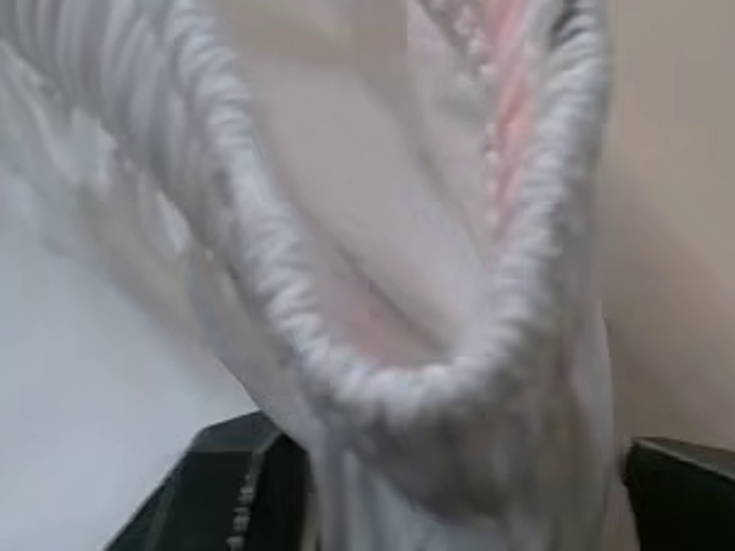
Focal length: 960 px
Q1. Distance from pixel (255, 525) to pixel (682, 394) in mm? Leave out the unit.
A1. 70

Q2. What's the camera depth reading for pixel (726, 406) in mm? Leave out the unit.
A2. 116

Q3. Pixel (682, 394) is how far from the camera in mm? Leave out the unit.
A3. 119

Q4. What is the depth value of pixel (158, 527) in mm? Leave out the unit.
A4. 67

